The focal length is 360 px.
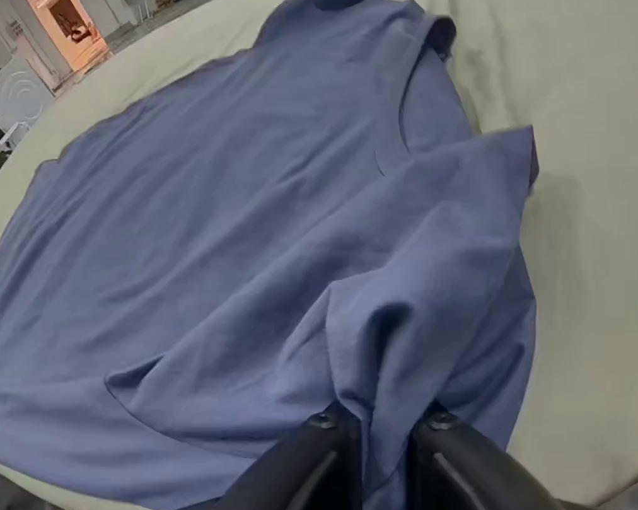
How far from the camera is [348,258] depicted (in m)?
0.147

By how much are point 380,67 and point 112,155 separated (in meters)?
0.306

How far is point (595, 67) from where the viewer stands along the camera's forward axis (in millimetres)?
188

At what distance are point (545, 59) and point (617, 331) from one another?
21.7cm

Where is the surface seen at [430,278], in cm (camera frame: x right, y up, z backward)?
(3.2, -0.7, -9.9)

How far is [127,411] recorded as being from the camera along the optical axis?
14.9cm

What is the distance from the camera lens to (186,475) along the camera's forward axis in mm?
121

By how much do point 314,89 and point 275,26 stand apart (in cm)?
16.5

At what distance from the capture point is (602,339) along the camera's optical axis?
108mm

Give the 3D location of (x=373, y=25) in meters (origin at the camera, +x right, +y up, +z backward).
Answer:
(0.046, 0.227, -0.305)

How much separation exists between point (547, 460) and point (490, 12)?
1.247 ft

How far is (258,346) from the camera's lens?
5.99 inches

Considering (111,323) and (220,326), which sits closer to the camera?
(220,326)

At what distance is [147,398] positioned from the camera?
14.3 cm

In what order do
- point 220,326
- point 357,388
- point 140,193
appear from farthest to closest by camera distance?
point 140,193 > point 220,326 > point 357,388

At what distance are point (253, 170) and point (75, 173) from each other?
12.05 inches

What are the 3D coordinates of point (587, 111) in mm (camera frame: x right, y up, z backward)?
(164, 91, -169)

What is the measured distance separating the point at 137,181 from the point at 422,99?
24.7cm

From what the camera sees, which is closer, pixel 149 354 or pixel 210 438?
pixel 210 438

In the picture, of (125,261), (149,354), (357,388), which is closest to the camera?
(357,388)

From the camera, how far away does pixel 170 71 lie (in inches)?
19.08

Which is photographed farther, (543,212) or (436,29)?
(436,29)

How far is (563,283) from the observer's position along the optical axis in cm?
12.6
